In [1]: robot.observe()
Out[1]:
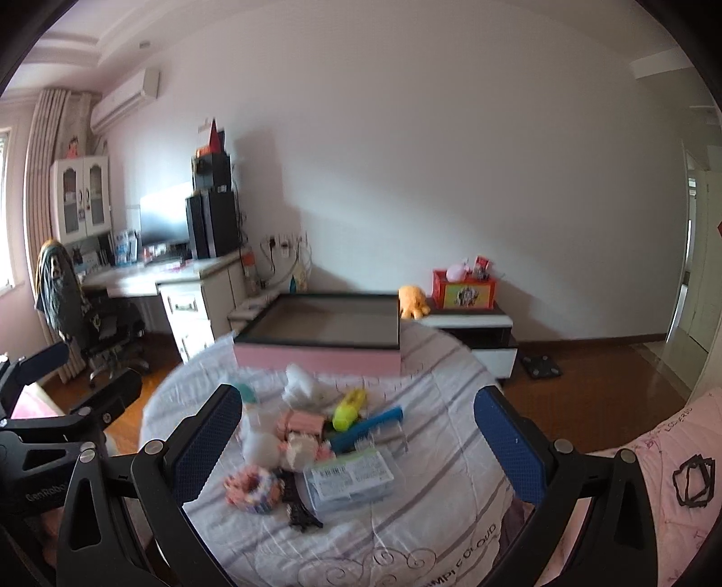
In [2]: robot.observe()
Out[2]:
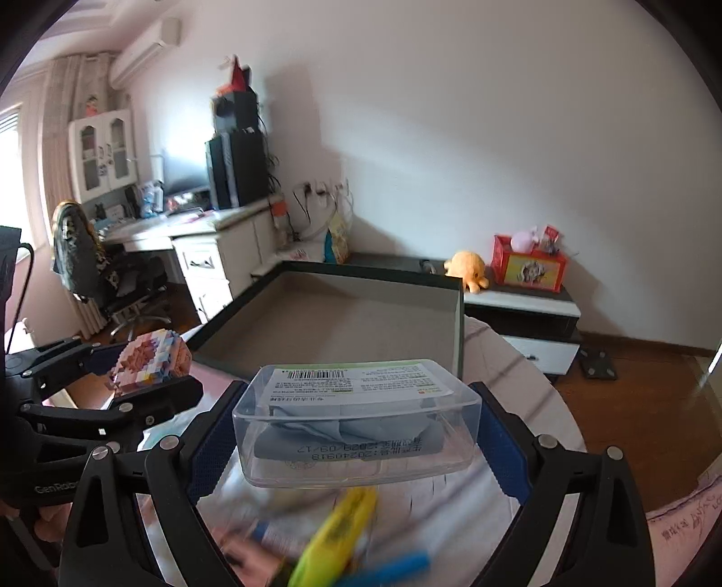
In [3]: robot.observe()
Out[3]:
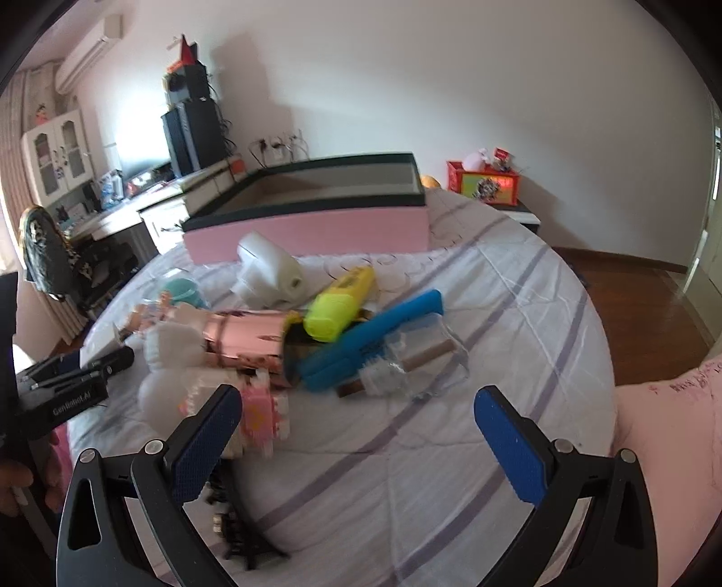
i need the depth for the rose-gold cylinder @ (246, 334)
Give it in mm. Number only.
142
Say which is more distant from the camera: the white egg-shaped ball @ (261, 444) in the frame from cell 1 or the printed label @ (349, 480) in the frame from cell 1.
white egg-shaped ball
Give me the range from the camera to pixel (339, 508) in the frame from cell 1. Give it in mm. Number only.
219
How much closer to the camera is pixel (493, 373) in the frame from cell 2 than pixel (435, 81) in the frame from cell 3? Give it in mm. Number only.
664
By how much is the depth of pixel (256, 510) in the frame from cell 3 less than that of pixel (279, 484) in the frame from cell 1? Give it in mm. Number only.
130
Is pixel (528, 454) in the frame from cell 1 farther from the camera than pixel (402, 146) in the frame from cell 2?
Nope
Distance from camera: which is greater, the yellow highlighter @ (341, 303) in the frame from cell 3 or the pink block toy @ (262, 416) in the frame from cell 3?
yellow highlighter
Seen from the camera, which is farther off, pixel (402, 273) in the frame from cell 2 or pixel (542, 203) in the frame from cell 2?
pixel (542, 203) in the frame from cell 2
